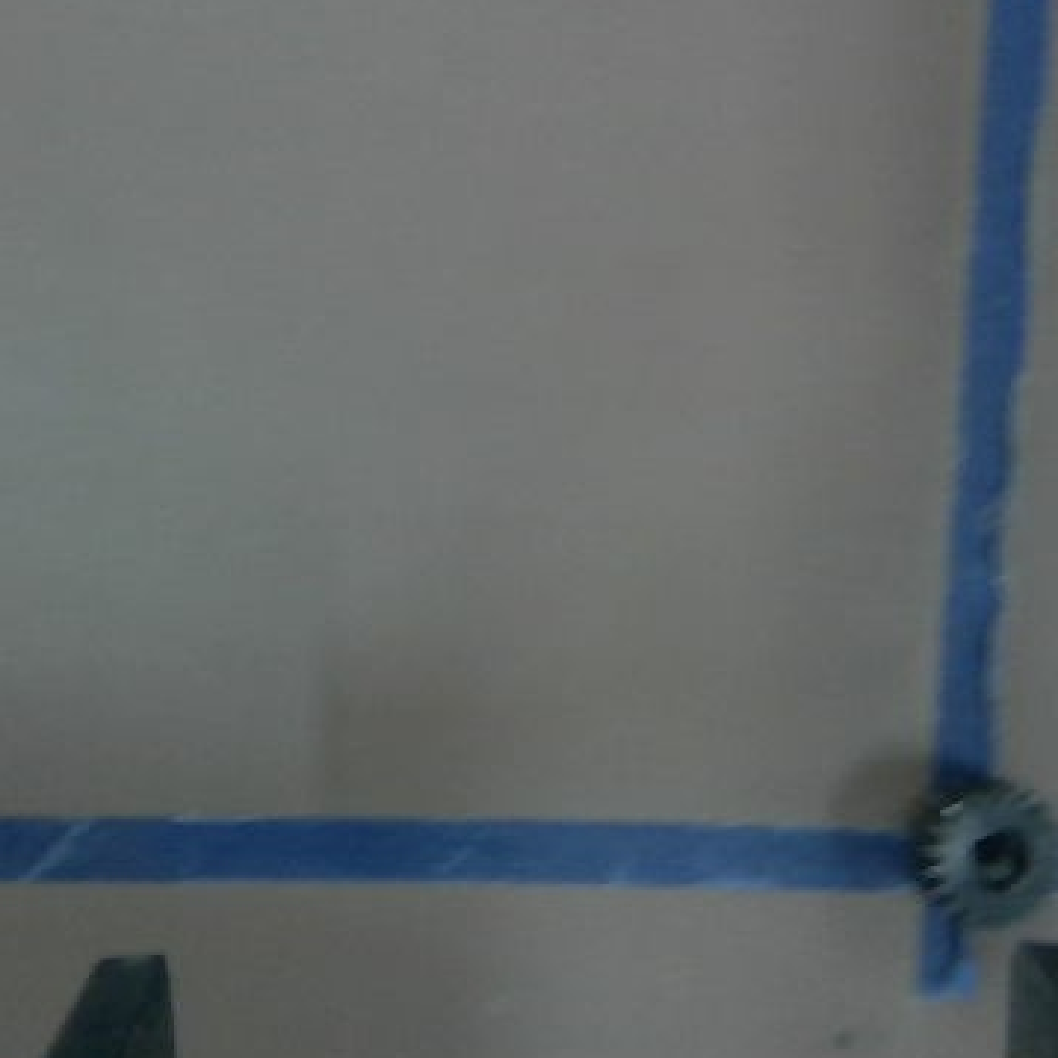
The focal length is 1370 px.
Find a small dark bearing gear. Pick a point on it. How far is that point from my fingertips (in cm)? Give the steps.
Where the fingertips would meet: pixel (581, 978), depth ≈ 16.0 cm
Small dark bearing gear: pixel (988, 843), depth ≈ 21.1 cm
Forward = object depth - fingertip depth = 21.1 - 16.0 = 5.1 cm
Right of the fingertips ≈ 6.7 cm
Down from the fingertips ≈ -0.3 cm
Straight-line distance = √(forward² + right² + down²) = √(5.1² + 6.7² + (-0.3)²) = 8.4 cm
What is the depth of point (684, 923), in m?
0.213
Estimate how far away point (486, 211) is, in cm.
20.6
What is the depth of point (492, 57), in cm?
20.4
